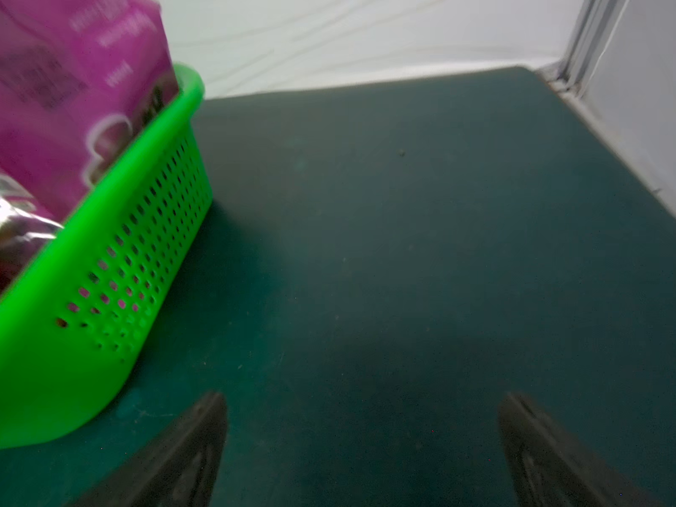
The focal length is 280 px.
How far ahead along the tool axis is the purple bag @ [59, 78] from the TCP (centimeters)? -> About 8.6 cm.
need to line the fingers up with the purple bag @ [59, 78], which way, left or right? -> Left.
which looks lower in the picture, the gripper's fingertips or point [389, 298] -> The gripper's fingertips.
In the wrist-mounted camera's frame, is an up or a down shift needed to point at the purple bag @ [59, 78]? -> Up.
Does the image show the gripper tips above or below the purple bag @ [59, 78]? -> Below.
